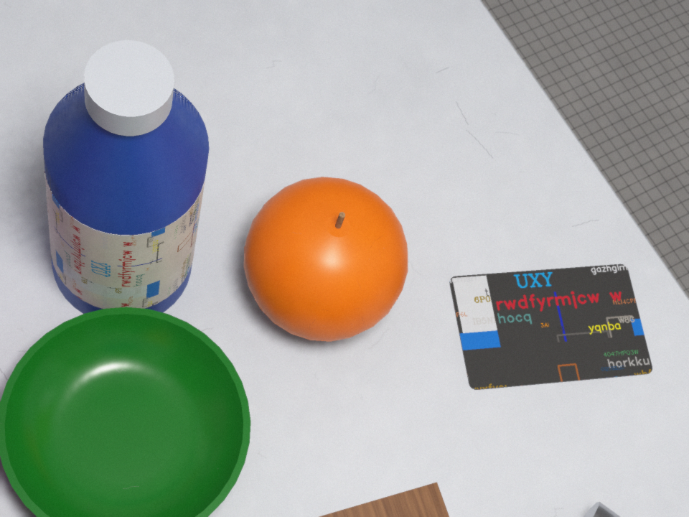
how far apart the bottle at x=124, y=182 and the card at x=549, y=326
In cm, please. 22.3
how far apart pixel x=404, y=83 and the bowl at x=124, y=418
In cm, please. 21.3
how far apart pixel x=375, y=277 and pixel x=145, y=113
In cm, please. 13.4
